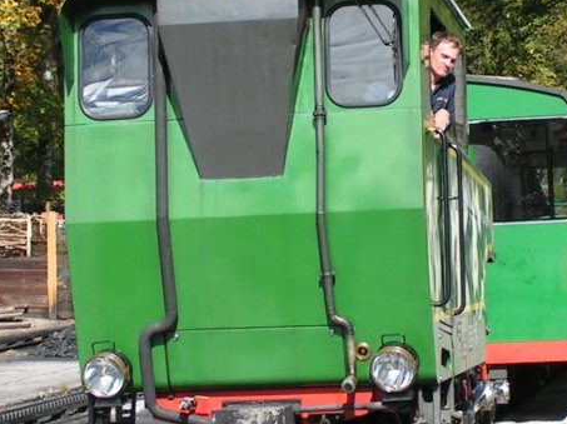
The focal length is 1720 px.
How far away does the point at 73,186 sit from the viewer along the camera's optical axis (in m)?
9.76

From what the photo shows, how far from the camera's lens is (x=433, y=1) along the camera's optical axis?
9982mm

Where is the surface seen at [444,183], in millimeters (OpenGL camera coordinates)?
(945, 168, -10023)

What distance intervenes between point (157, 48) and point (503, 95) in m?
6.75

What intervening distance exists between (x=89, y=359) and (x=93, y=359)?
34 millimetres

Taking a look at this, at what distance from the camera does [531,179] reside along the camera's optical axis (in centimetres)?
1557

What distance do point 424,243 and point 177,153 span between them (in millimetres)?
1460

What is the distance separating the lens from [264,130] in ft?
30.8

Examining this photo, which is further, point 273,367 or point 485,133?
point 485,133

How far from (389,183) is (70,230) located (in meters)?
1.83

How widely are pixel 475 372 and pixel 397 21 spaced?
302 cm

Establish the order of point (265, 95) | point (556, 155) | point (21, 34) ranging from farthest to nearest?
point (21, 34) → point (556, 155) → point (265, 95)

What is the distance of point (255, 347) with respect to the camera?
31.3 ft

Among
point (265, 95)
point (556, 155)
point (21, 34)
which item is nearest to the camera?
point (265, 95)

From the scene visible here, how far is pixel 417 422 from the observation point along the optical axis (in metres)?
9.75

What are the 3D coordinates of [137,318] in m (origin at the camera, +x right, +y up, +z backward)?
(-0.82, -0.59, -9.69)

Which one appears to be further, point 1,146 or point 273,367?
point 1,146

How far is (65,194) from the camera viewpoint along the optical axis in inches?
382

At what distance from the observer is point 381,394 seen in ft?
31.1

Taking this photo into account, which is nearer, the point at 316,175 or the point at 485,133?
the point at 316,175

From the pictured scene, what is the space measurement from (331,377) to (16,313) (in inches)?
947

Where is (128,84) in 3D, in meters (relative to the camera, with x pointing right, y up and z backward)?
(-0.87, 0.72, -9.73)

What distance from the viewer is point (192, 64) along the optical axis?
9.43 m
